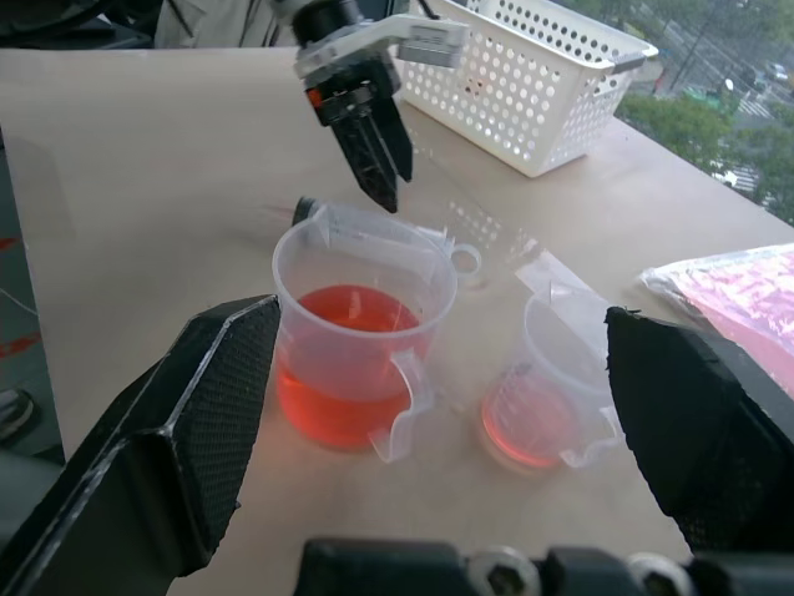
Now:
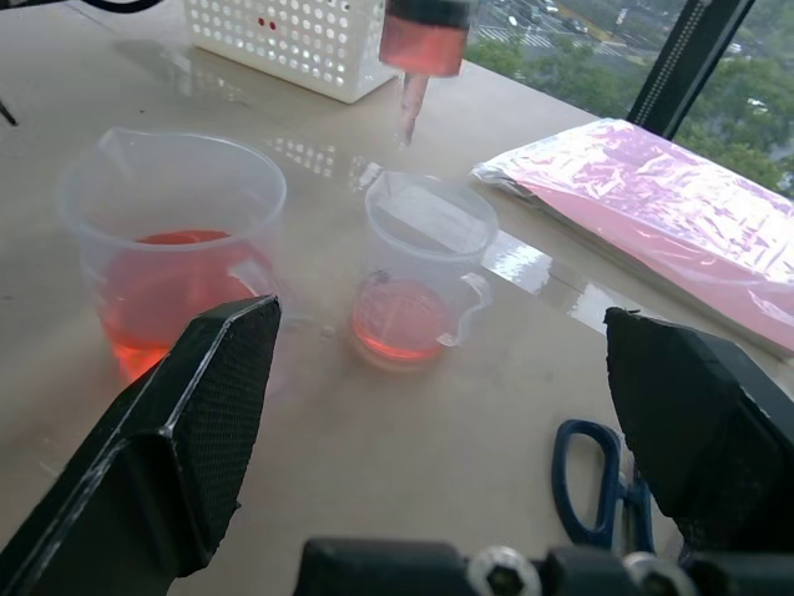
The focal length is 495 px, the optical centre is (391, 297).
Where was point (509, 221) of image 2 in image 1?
hidden
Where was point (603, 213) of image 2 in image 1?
[781, 357]
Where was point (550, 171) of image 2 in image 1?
[729, 292]
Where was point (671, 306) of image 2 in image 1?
out of view
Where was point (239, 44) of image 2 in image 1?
[443, 106]
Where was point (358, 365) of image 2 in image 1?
[477, 453]
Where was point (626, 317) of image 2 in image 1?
on the gripper
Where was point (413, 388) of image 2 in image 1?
[523, 492]
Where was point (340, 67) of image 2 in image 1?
[531, 145]
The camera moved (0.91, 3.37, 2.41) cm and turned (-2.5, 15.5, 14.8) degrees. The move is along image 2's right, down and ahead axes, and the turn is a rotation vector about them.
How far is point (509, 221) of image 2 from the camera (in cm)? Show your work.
Match in image 1: hidden, so can't triangulate
Depth by eye ≈ 39.8 cm
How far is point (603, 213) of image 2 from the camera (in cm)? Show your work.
Match in image 1: (781, 357)
Lens distortion: small
With the camera's turn undone = (781, 357) rotated by (2.5, -15.5, -14.8) degrees = (599, 257)
Shift in y = 257 - 213 = 44 px
Pixels from centre = 257 - 297 = -40 px
Depth = (focal length · move down - pixels from centre · move ahead) / shift = (495 · 3.37 - (-40) · 2.41) / 44 = (1668.15 - (-96.4)) / 44 = 1764.55 / 44 = 40.1 cm
